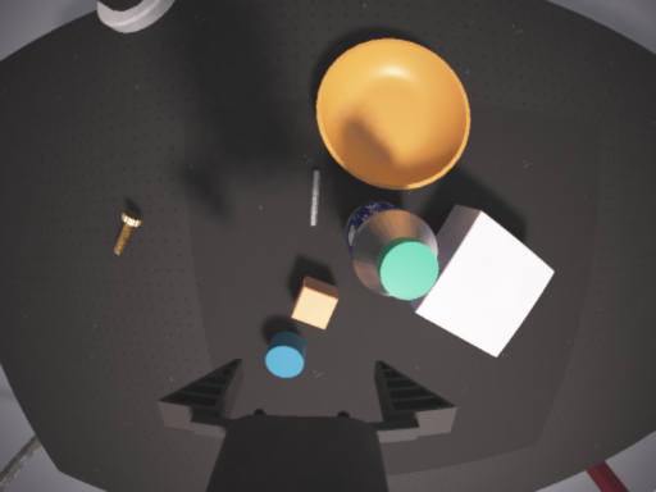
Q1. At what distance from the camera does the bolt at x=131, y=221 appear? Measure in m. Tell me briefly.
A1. About 0.238 m from the camera.

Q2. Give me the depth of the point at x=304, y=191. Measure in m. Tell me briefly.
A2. Its depth is about 0.252 m.

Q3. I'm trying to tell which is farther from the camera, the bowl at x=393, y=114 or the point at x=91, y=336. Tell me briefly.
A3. The point at x=91, y=336, I'd say.

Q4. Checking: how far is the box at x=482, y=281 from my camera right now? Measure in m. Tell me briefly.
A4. 0.217 m.

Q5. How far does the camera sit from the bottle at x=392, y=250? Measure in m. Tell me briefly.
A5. The bottle at x=392, y=250 sits about 0.151 m away.

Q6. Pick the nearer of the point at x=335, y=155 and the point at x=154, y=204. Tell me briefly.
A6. It looks like the point at x=335, y=155 is nearer.

